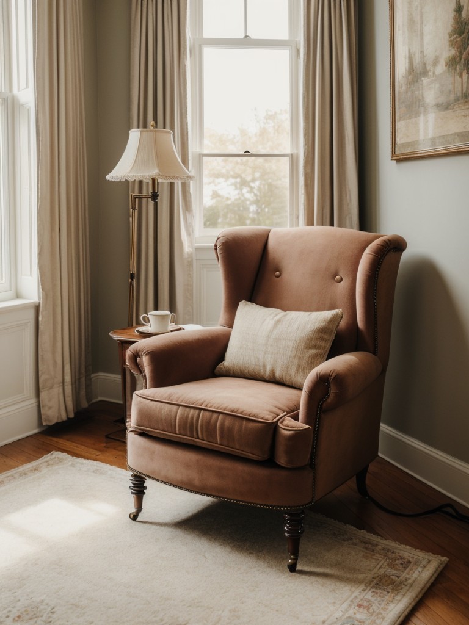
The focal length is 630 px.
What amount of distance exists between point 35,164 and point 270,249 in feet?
4.30

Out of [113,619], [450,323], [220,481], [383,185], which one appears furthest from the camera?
[383,185]

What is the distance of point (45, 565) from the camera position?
2035 millimetres

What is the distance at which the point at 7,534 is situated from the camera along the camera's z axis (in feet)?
7.36

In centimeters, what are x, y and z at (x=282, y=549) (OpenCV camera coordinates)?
(16, 81, 215)

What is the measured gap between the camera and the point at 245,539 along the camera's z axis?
2.21 m

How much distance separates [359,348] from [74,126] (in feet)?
6.54

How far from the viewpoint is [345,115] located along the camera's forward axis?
3.24 m

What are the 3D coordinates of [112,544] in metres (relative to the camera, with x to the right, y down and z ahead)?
(-0.42, 0.80, 2.16)

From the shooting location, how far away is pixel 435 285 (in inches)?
104

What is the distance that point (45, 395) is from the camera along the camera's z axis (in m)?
3.29

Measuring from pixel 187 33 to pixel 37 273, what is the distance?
1.51 meters

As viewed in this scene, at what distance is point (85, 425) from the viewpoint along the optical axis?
3443 mm

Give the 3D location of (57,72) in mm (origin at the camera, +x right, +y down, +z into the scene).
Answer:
(-912, -1237, 3252)

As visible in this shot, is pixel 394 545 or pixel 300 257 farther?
pixel 300 257

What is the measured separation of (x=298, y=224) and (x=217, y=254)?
85 centimetres

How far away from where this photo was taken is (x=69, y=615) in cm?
177

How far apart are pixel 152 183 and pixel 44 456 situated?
140 cm

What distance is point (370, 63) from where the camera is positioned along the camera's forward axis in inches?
125

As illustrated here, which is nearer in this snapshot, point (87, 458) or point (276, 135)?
point (87, 458)

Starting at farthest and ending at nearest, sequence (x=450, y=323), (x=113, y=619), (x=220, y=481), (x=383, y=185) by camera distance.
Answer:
(x=383, y=185) → (x=450, y=323) → (x=220, y=481) → (x=113, y=619)

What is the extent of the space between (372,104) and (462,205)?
958 millimetres

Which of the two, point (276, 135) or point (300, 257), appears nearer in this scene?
point (300, 257)
